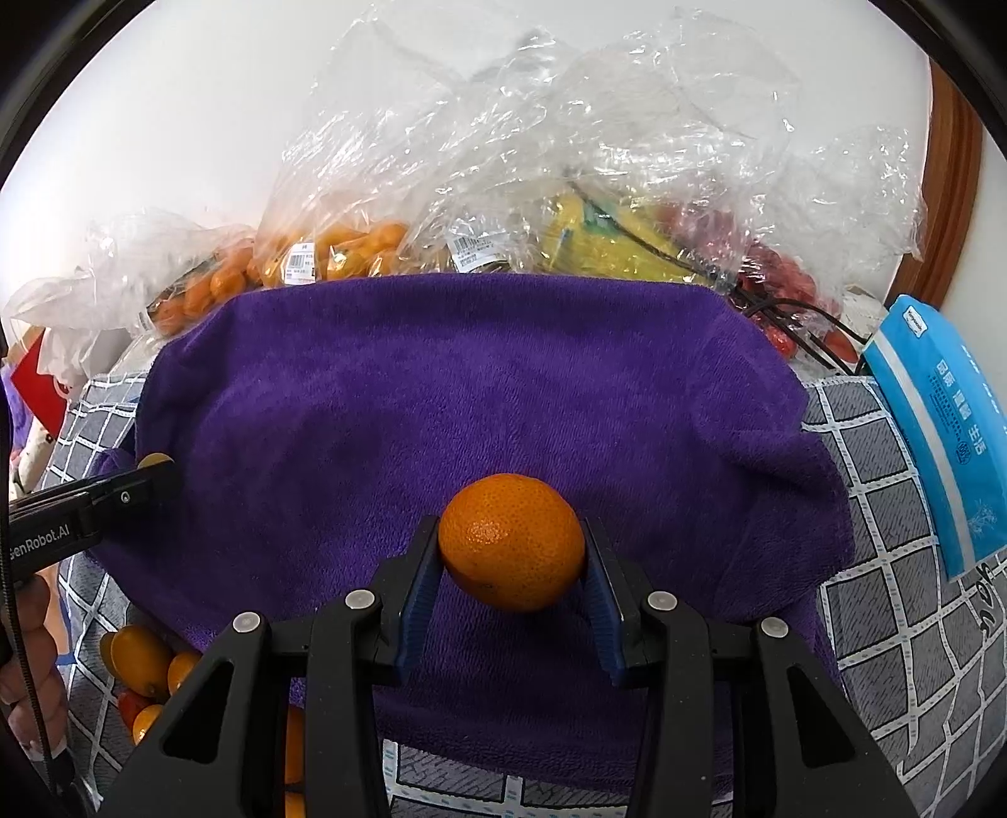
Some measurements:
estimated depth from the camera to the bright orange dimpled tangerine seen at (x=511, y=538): 3.7 in
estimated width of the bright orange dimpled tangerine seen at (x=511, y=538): 1.6 in
